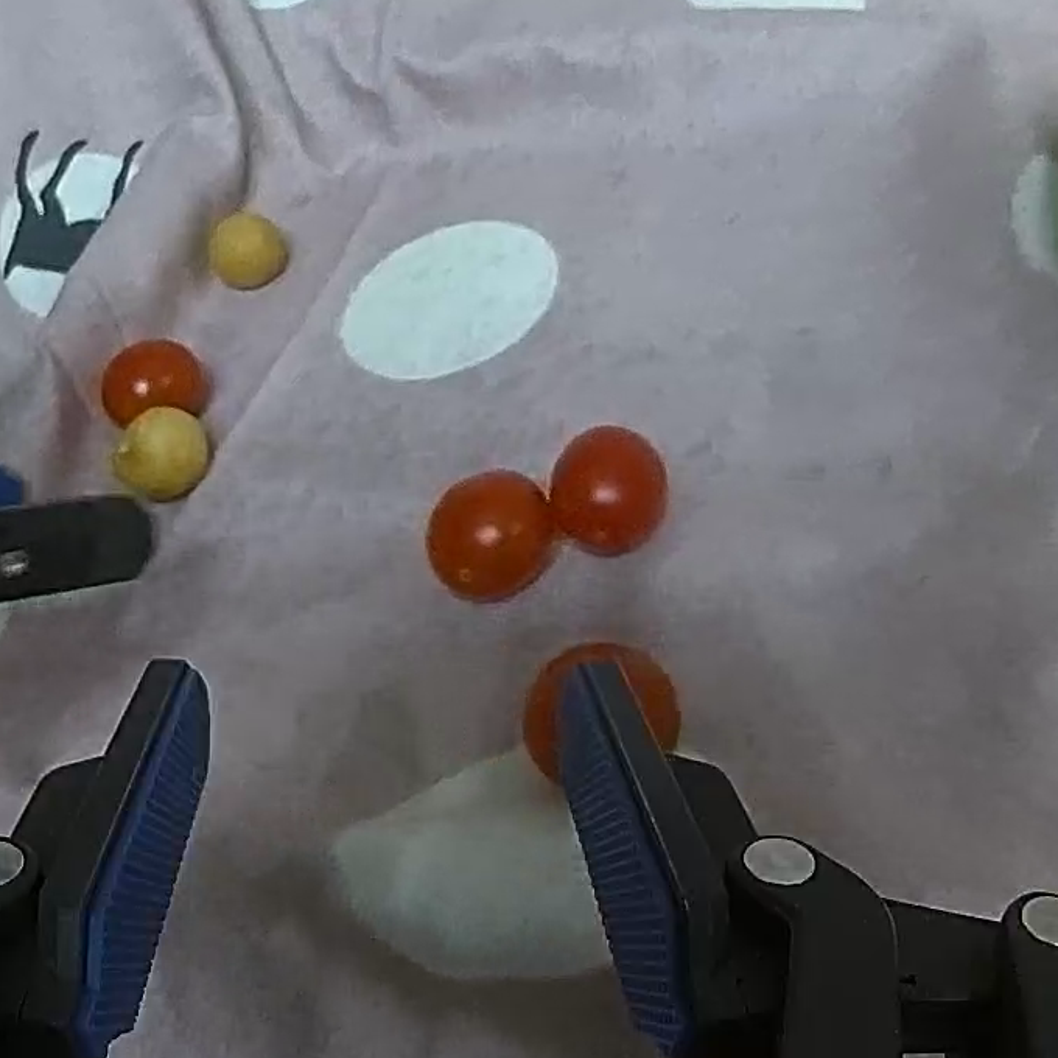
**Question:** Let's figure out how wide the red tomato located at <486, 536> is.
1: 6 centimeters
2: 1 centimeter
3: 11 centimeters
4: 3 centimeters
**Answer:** 4

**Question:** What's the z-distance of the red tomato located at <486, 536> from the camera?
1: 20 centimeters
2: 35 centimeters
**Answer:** 1

